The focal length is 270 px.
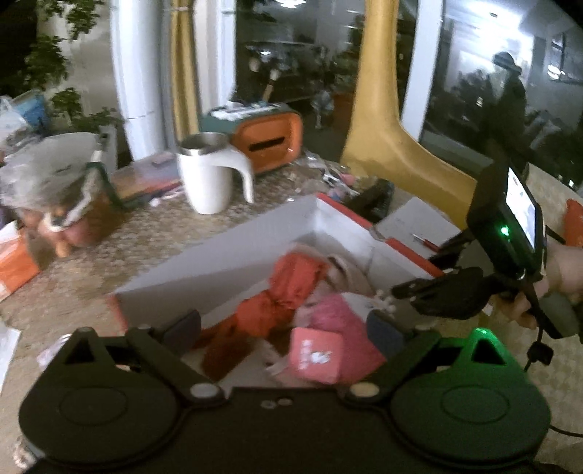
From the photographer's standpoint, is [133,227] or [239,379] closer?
[239,379]

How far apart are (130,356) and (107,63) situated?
6.174 feet

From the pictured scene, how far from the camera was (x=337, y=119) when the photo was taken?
8.345ft

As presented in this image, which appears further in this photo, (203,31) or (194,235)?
(203,31)

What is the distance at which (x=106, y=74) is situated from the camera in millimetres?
1150

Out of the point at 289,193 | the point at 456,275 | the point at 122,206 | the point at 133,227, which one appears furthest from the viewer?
the point at 289,193

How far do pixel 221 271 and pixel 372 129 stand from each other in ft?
2.647

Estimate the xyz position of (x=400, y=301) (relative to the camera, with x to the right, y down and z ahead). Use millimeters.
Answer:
(126, 58, 276)

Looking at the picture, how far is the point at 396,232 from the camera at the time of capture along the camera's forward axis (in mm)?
453

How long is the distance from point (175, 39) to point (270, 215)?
4.849 feet

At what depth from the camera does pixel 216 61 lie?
1.287 m

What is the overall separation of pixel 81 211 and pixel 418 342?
48.7 centimetres

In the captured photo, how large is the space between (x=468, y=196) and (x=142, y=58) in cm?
172.2

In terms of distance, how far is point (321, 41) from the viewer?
8.060 feet

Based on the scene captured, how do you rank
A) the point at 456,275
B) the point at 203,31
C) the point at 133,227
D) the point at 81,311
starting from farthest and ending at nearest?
the point at 203,31 → the point at 133,227 → the point at 81,311 → the point at 456,275

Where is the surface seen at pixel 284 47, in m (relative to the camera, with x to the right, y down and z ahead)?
(-0.020, -2.088, 2.266)

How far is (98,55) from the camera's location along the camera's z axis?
1.027 metres

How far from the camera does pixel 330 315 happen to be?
227 mm

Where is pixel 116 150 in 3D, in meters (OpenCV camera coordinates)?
(-1.081, -0.628, 1.410)

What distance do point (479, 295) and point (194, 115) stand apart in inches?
67.07

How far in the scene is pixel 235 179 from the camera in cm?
54.4

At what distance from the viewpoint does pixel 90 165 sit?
341 mm

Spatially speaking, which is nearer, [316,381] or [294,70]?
[316,381]
